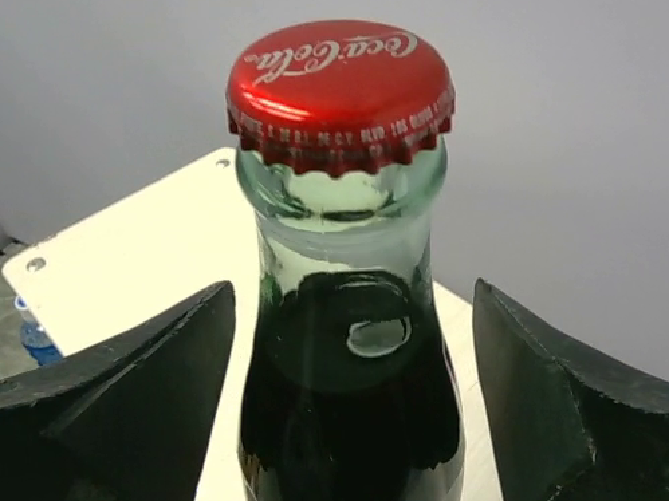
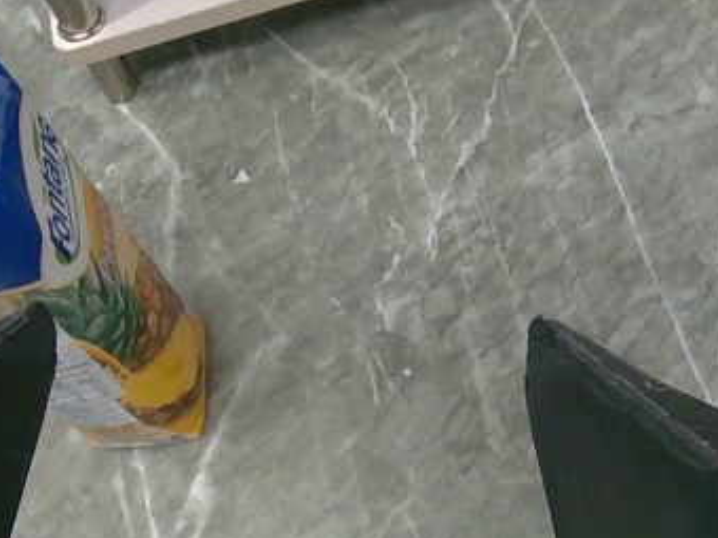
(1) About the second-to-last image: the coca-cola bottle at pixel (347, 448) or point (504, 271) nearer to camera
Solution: The coca-cola bottle at pixel (347, 448).
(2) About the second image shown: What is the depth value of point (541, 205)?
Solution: 47.0 centimeters.
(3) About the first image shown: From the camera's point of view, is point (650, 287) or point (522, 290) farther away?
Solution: Point (522, 290).
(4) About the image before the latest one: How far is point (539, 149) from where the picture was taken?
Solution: 35.1 centimeters.
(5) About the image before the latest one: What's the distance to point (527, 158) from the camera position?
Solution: 36.0 centimeters.
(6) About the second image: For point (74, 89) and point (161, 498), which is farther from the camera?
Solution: Point (74, 89).
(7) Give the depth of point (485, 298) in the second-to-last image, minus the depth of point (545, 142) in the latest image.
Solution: -35.9 centimeters.
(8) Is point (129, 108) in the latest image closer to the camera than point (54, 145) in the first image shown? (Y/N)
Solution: Y.
